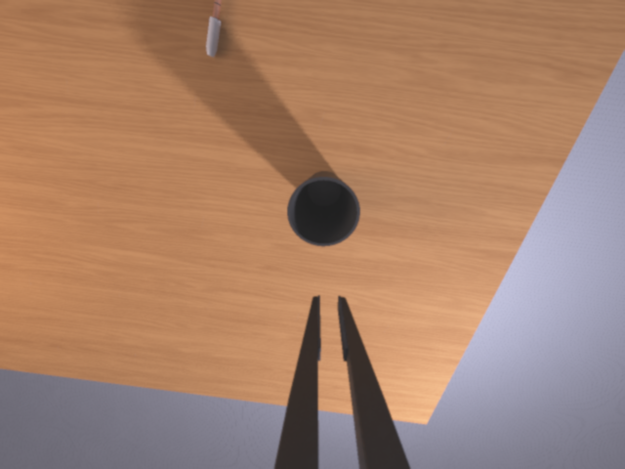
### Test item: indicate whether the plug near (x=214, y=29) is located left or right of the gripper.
left

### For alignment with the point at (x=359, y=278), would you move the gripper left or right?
right

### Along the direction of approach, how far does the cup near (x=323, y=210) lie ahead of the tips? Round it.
19 cm

